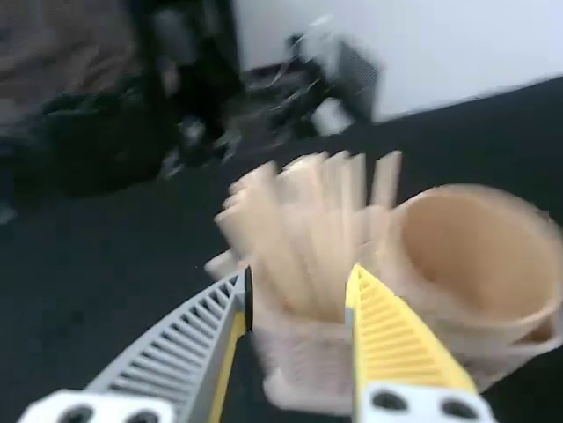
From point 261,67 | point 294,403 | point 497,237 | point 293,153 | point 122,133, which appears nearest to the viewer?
point 497,237

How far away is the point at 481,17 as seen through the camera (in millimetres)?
854

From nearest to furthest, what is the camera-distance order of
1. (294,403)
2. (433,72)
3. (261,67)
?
(294,403) < (433,72) < (261,67)

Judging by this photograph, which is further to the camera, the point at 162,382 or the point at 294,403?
the point at 294,403

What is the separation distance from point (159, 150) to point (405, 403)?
0.791 metres

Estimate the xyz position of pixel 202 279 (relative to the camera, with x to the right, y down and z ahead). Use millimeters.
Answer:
(-66, 70, 383)

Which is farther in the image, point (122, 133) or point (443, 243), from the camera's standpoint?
point (122, 133)

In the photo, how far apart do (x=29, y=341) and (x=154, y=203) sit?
17.6 cm

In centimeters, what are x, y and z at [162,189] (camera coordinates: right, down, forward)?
(-12.7, -2.0, 46.3)

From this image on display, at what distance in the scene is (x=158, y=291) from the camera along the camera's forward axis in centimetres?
37.8

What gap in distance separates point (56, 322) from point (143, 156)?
0.480m

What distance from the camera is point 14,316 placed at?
1.206ft

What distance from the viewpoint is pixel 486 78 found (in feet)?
2.971

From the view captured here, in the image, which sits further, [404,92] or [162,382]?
[404,92]

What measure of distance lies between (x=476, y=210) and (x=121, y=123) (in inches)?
26.08

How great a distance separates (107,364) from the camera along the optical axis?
1.104ft

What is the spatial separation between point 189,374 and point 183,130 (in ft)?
2.564

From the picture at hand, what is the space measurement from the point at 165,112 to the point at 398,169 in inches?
19.12

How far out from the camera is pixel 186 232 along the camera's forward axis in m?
0.421

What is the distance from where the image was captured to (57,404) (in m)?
0.071

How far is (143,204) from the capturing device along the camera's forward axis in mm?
450

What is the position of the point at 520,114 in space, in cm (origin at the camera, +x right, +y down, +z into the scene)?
(32.4, -12.0, 52.4)

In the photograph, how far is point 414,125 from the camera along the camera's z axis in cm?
51.8
